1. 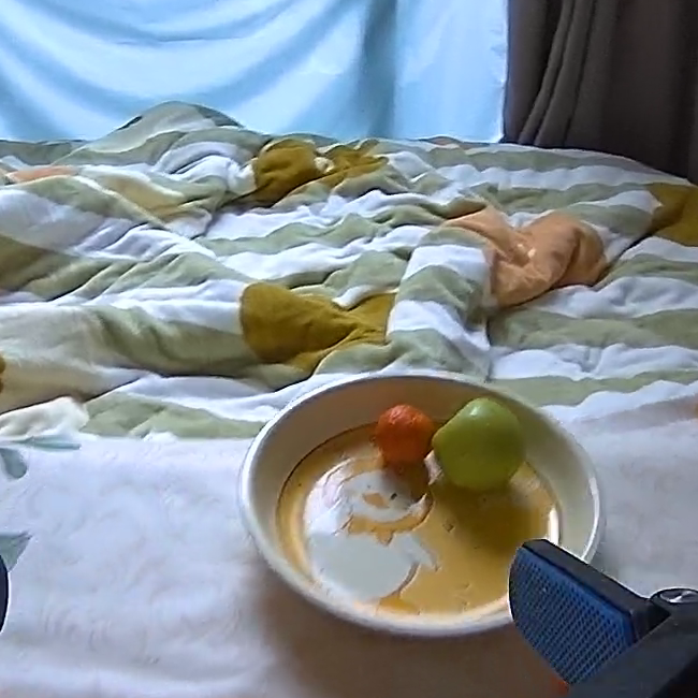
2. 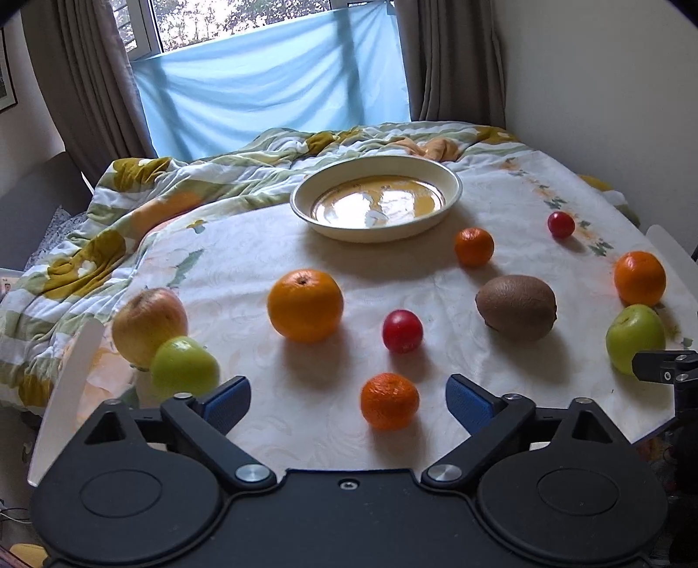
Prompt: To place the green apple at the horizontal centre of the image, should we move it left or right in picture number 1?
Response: Left.

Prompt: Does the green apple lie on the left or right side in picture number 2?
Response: Left.

